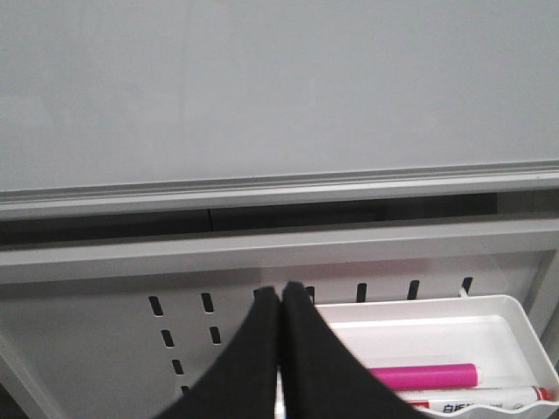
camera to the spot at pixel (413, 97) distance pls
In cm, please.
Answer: It's about 23.6 centimetres away.
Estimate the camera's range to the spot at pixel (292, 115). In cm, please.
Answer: That's 23.8 centimetres.
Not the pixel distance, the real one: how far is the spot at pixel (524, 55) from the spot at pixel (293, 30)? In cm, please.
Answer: About 12.5 centimetres apart.
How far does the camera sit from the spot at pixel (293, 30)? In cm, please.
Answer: It's about 21.0 centimetres away.
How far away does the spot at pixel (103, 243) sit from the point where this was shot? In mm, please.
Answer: Around 297 millimetres.
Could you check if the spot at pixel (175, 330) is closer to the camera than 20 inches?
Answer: Yes.
